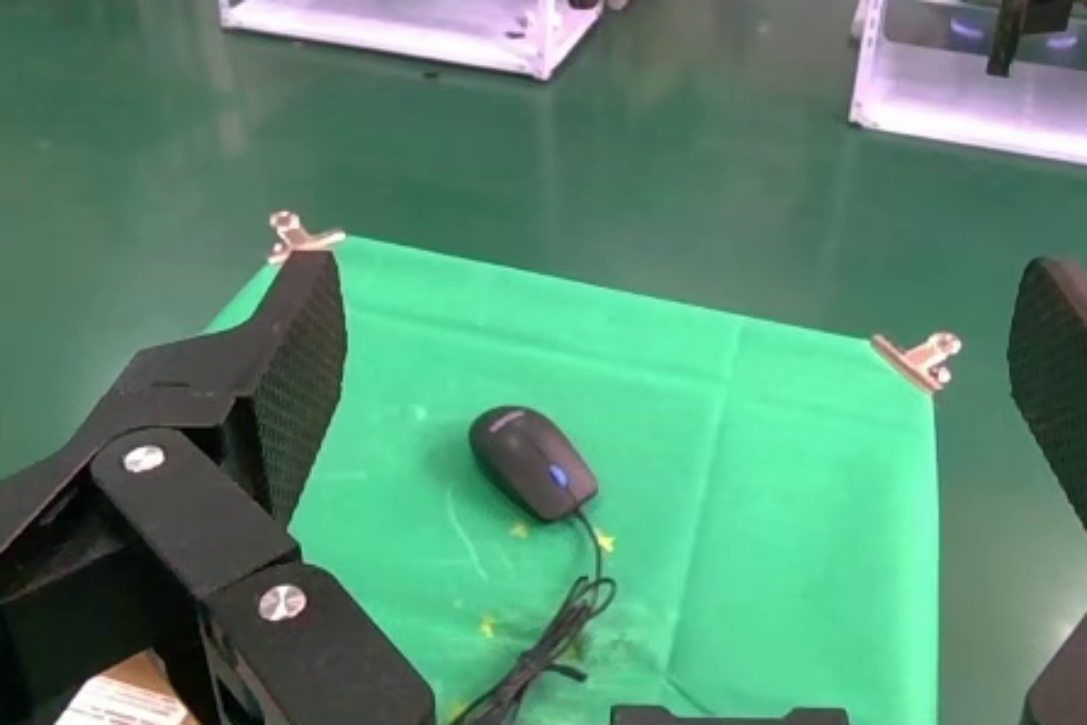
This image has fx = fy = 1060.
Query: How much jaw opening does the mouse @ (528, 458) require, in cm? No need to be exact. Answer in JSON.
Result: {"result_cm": 5}
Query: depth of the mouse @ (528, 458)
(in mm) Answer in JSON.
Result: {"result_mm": 707}
